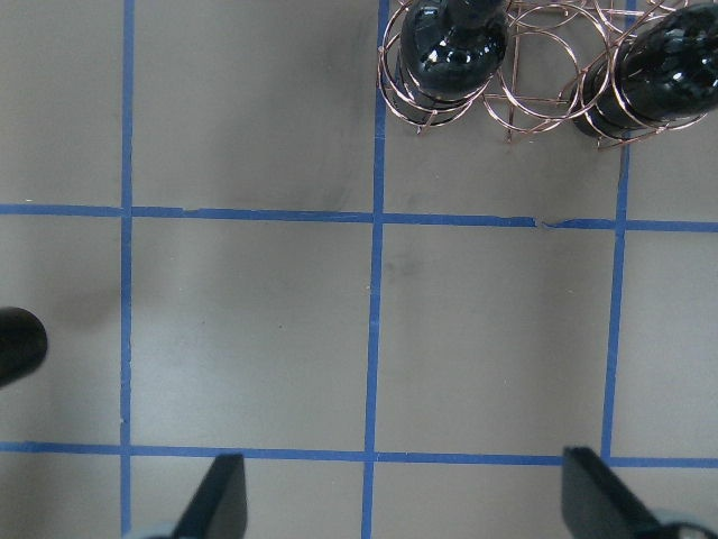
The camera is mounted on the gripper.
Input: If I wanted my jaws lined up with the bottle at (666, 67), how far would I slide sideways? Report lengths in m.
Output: Right: 0.189 metres
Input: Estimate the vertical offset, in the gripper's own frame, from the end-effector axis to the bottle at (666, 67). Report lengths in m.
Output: Up: 0.174 metres
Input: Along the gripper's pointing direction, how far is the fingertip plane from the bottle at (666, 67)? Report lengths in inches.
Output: 7.7 inches
